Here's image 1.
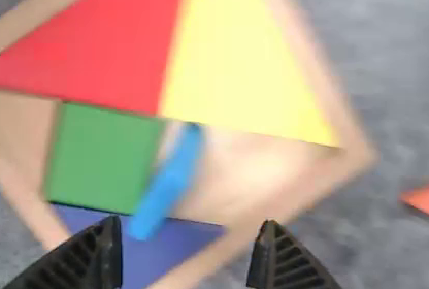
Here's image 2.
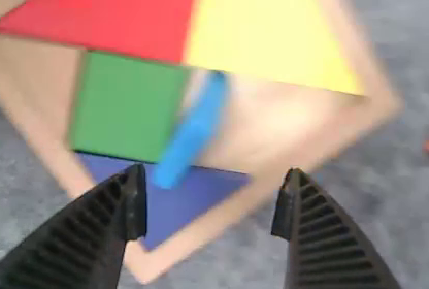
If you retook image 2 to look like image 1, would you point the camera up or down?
up
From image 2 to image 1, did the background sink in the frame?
yes
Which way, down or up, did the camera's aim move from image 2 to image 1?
up
